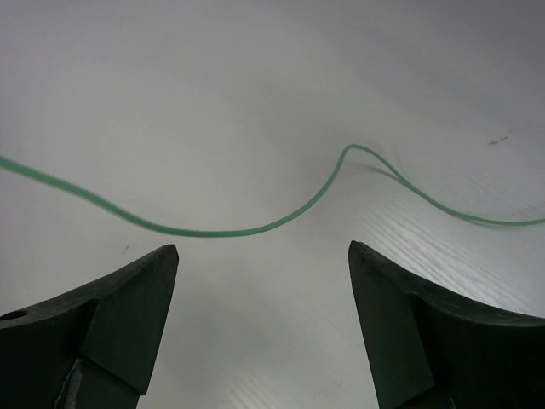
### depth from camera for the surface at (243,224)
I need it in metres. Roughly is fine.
0.34 metres

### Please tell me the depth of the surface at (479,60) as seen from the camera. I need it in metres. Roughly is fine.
0.33 metres

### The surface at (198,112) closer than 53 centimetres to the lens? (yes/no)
Yes

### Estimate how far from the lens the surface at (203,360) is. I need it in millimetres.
315 millimetres

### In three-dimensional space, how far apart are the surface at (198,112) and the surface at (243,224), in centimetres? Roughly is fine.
14 centimetres

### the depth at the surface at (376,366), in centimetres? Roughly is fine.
11 centimetres

